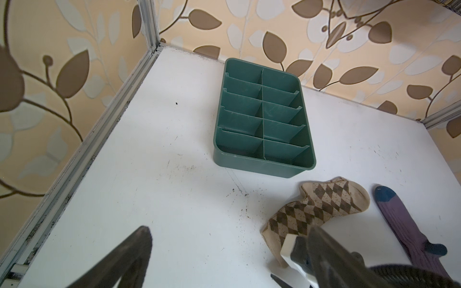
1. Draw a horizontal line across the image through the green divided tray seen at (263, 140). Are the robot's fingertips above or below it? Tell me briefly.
In the image, the robot's fingertips are below the green divided tray seen at (263, 140).
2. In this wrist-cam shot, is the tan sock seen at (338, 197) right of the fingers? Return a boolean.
True
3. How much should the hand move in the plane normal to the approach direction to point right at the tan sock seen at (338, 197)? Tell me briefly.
Move the gripper 11.4 inches right and 8.6 inches down.
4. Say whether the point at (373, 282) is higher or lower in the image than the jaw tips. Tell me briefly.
In the image, the point at (373, 282) appears lower than the jaw tips.
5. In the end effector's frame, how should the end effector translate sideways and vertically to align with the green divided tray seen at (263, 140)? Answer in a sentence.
It's 3.2 inches right and 2.9 inches down in the gripper's frame.
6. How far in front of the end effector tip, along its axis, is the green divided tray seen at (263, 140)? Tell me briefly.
11.0 inches or so.
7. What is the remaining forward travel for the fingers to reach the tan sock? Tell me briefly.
Still 10.0 inches.
